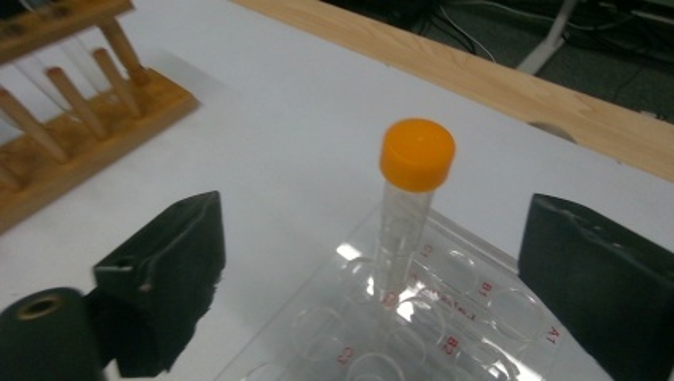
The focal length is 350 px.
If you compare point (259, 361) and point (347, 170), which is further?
point (347, 170)

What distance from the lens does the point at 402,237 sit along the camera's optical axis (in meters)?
0.125

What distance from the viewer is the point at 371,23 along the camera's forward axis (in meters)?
0.416

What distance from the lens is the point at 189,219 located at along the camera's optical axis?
0.072m

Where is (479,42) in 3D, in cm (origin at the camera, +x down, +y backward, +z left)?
(-62.9, -145.7, -60.6)

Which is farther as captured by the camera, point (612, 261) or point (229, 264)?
point (229, 264)

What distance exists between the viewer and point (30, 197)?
0.228m

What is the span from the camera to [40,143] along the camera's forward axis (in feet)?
0.739

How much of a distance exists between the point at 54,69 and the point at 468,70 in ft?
1.124

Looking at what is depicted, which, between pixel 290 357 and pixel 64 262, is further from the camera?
pixel 64 262

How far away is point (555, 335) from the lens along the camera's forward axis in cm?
17.7

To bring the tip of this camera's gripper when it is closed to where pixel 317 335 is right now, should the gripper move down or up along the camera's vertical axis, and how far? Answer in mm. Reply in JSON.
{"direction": "down", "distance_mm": 70}

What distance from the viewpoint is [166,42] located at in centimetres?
36.7

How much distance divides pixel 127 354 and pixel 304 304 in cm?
13.7

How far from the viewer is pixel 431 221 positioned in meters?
0.221

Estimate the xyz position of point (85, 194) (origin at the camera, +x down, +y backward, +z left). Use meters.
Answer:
(0.003, -0.245, 0.179)

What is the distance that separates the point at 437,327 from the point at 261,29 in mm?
344

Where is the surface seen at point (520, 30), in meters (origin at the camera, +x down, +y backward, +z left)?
(-0.696, -1.497, -0.804)

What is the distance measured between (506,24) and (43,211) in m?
1.785

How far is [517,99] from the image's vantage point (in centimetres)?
32.2

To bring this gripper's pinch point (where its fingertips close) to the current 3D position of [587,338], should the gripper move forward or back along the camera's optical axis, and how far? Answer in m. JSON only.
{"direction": "back", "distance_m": 0.043}

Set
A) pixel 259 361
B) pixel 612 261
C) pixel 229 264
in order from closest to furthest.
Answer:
pixel 612 261 → pixel 259 361 → pixel 229 264

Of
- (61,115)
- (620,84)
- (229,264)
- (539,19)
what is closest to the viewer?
(229,264)

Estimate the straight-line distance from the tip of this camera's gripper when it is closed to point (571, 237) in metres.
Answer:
0.057

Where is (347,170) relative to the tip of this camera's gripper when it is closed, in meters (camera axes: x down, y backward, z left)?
(-0.021, -0.138, 0.001)

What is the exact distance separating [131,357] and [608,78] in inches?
67.21

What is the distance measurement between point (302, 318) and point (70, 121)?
0.794 feet
